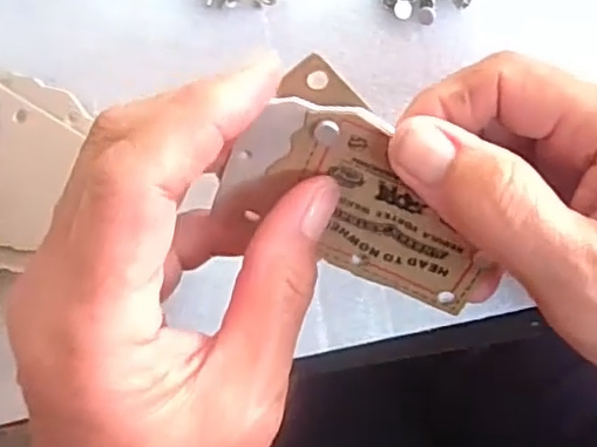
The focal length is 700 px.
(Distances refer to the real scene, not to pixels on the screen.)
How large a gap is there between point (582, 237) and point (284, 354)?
3.29 inches

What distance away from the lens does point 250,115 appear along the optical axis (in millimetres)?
175

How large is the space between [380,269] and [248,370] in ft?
0.185

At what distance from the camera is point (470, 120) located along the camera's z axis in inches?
7.40

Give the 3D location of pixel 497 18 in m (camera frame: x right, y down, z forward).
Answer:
(0.076, -0.078, 0.253)

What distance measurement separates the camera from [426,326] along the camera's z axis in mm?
256

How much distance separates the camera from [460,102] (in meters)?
0.188

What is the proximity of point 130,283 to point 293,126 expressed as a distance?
0.195 ft

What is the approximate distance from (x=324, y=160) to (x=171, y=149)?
0.050m

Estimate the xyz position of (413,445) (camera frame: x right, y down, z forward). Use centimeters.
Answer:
(7.1, 13.0, 42.8)

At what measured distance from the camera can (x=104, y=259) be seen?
0.542ft

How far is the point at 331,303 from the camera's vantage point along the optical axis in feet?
0.860

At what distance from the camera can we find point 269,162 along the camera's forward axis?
20.5 centimetres

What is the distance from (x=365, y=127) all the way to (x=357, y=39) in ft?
0.291

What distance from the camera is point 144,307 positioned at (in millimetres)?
171

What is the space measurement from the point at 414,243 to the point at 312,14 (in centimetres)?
10.8

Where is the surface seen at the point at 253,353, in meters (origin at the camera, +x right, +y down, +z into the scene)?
(-0.010, 0.032, 0.189)

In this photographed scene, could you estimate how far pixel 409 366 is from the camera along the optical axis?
43.5 cm
